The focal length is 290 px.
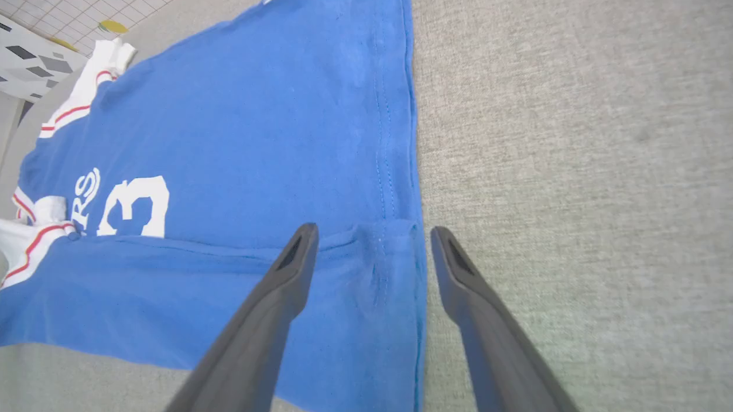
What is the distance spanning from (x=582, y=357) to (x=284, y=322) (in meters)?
0.109

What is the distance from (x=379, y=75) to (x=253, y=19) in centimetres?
13.5

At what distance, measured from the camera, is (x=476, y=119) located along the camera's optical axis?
0.440 feet

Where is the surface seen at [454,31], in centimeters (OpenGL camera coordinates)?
(4.6, 9.1, -14.9)

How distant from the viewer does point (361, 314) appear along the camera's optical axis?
128 millimetres

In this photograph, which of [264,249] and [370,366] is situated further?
[264,249]

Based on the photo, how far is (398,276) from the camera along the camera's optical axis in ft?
0.406

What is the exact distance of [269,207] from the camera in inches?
6.63

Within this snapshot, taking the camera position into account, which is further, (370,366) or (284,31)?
(284,31)

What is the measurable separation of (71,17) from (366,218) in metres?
1.259

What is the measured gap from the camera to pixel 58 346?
24.0cm

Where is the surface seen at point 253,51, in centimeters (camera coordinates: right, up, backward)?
(-8.2, 11.3, -20.8)

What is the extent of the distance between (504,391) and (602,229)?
87mm

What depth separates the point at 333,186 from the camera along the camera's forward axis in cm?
15.5

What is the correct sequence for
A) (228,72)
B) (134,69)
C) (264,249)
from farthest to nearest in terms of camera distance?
1. (134,69)
2. (228,72)
3. (264,249)

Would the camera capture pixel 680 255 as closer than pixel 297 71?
Yes

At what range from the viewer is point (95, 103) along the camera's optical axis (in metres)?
0.289

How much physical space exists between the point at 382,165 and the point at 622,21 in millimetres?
122

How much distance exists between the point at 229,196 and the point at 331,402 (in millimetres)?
130

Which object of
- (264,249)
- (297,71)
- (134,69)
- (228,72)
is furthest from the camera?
(134,69)

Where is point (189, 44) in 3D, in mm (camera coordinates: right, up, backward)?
(-156, 143, -248)

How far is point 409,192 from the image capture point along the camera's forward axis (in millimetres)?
134

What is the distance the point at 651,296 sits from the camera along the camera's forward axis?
3.95 inches
